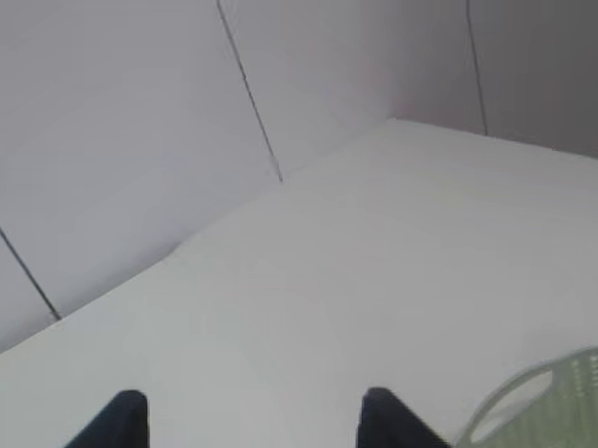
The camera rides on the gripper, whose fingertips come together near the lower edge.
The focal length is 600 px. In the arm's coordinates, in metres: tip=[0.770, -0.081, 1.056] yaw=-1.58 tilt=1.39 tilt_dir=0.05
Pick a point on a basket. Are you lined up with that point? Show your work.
Basket: pixel (570, 419)
Going straight down, the gripper lands: below the picture
Offset right in the picture: about 0.132 m
Offset up in the picture: about 0.192 m
Picture right, in the arm's axes = (cos(yaw), sin(yaw)) = (cos(-1.58), sin(-1.58)) = (-0.009, -1.000)
Picture up, in the arm's axes = (-sin(yaw), cos(yaw)) = (1.000, -0.009)
Move = offset right * picture right + offset up * picture up = 0.132 * (-0.009, -1.000) + 0.192 * (1.000, -0.009) = (0.191, -0.134) m
Target = tip + move = (0.770, -0.081) + (0.191, -0.134) = (0.961, -0.215) m
Distance to move = sqrt(0.191^2 + (-0.134)^2) = 0.233 m
Lined up (within 0.02 m)? 0.233 >= 0.02, so no
